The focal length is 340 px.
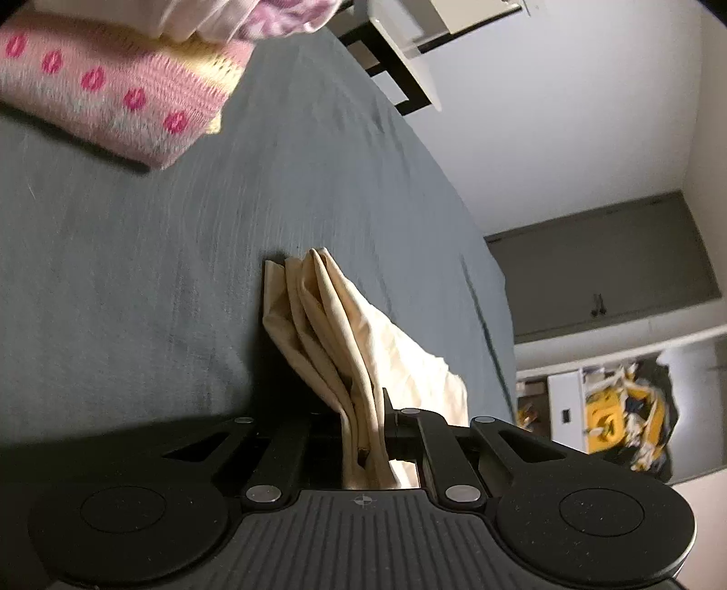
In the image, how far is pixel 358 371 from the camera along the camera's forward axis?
112 millimetres

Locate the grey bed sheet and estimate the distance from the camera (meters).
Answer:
(136, 272), 0.090 meters

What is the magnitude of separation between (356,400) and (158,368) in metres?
0.065

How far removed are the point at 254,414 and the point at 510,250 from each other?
2706 millimetres

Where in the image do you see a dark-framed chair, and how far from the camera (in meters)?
[400, 59], 0.764 meters

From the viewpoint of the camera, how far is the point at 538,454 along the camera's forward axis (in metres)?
0.074

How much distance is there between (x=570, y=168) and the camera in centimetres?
170.9

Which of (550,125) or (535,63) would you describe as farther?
(550,125)

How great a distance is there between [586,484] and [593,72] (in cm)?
190.1

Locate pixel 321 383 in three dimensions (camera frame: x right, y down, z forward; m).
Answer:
(-0.014, 0.023, 0.115)

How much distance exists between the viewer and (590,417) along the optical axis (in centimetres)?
165.1

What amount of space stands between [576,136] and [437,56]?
96.6cm

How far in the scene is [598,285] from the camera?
2020mm

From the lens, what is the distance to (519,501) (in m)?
0.055

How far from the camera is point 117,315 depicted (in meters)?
0.083

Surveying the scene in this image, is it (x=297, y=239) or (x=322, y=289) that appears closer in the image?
(x=322, y=289)

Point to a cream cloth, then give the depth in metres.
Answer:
(363, 327), 0.124 metres

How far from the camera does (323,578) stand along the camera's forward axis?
40 mm

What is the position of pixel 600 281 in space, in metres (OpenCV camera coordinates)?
(1.724, -0.254, 2.018)

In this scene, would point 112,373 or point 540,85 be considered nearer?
point 112,373
